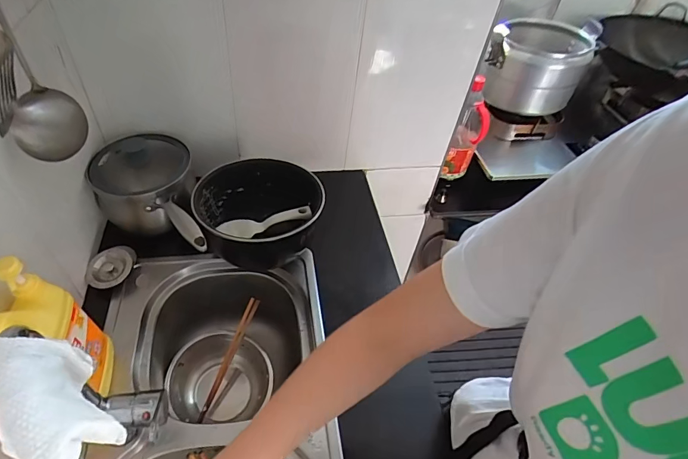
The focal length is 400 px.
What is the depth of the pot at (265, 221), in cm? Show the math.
Opposite edges: (190, 204), (325, 204)
Physical span ≈ 25.9 cm
Span in pixels = 325 - 190 = 135 px
Depth = focal length * physical span / span in pixels = 400 * 25.9 / 135 = 76.7 cm
